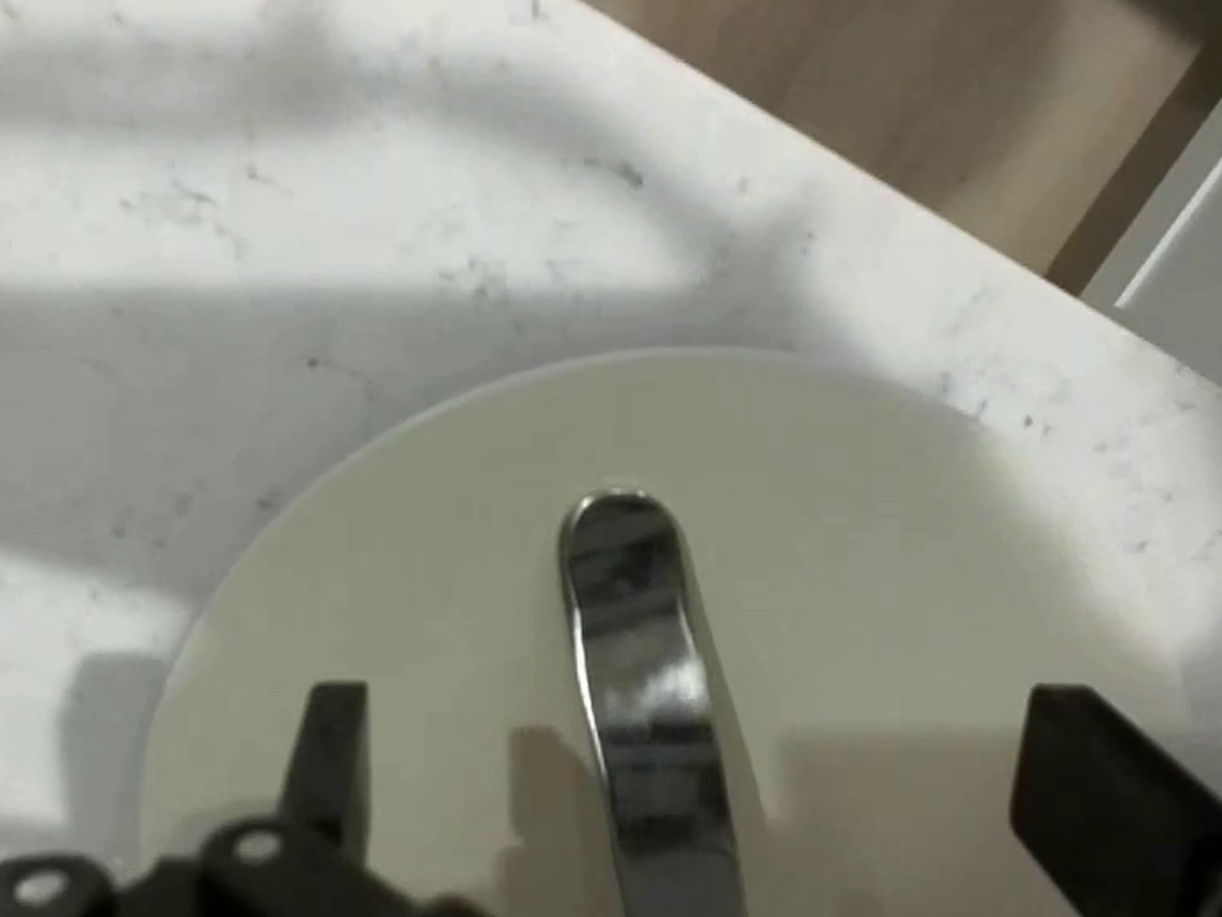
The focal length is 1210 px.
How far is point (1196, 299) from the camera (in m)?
0.928
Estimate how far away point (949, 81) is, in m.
1.065
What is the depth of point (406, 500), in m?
0.206
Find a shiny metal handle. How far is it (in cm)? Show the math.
Location: (624, 558)
Endpoints: (597, 755), (715, 733)
Span in pixels = √((715 - 597)² + (755 - 733)²) = 120 px
Real span ≈ 2.1 cm
Depth = focal length × real span / span in pixels = 1210 × 2.1 / 120 = 21.2 cm
